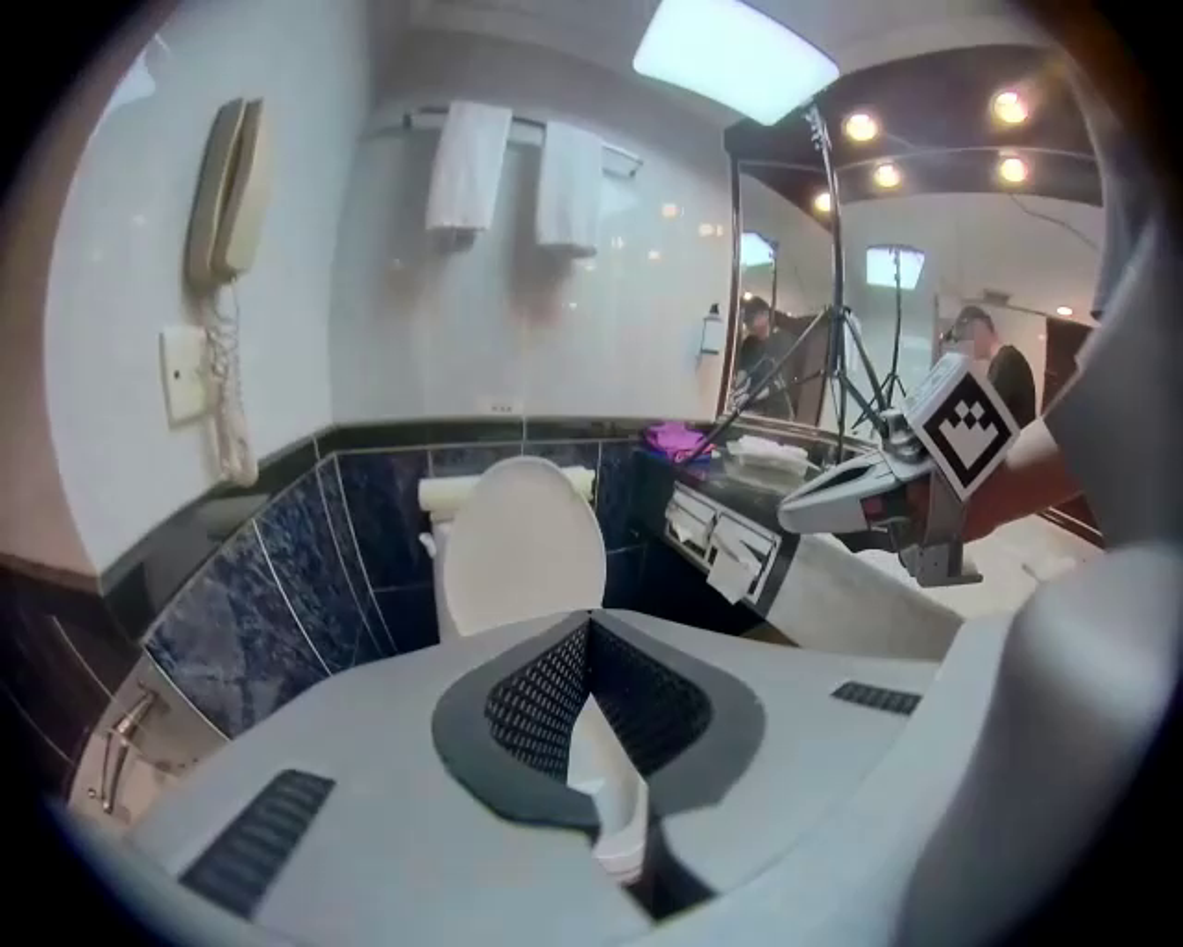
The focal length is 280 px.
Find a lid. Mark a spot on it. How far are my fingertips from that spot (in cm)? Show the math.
Where the fingertips would meet: pixel (603, 598), depth ≈ 11.0 cm
Lid: pixel (524, 553), depth ≈ 56.4 cm
Forward = object depth - fingertip depth = 56.4 - 11.0 = 45.4 cm
Right of the fingertips ≈ -13.4 cm
Down from the fingertips ≈ 12.2 cm
Straight-line distance = √(forward² + right² + down²) = √(45.4² + (-13.4)² + 12.2²) = 48.9 cm
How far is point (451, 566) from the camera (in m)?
0.496
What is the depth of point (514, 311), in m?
0.603
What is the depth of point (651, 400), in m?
0.839
